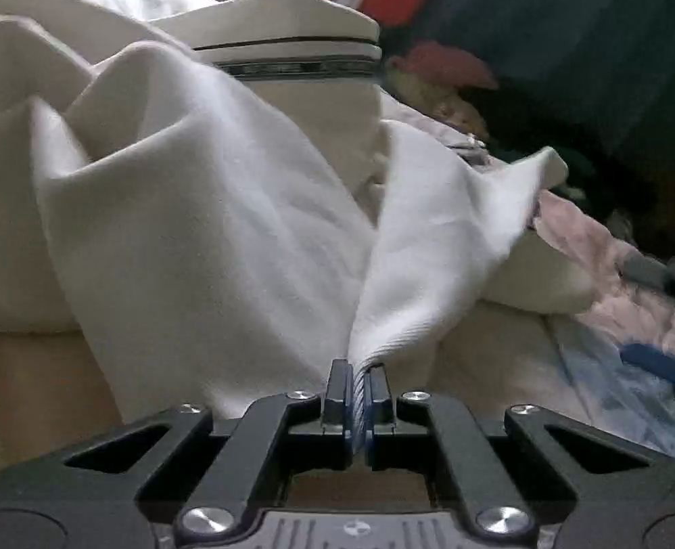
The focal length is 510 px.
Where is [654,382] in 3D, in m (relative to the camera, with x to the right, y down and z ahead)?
(0.335, 0.120, 0.459)

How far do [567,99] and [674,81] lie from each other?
405 mm

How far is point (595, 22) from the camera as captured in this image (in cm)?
127.5

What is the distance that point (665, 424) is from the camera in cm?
41.0

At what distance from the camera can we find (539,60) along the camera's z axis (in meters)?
1.38

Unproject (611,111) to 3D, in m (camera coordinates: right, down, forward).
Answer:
(0.886, -0.520, 1.422)

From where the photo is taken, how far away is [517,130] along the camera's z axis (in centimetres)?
130.4

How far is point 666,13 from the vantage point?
120.4 cm

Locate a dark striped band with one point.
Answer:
(299, 69)

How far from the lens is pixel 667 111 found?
1.38 meters

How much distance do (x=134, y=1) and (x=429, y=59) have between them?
1.01 meters

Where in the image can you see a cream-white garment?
(191, 160)

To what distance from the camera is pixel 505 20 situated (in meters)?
1.33

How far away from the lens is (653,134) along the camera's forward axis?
1434 millimetres
